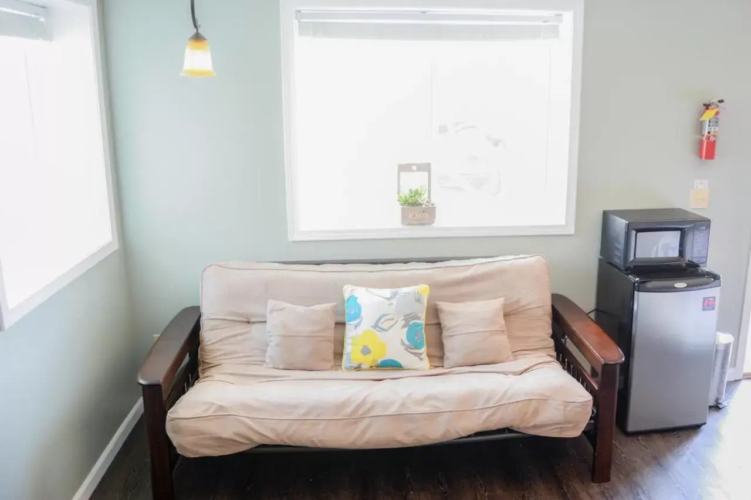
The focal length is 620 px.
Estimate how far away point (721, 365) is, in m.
3.223
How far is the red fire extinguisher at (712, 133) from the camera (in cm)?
320.1
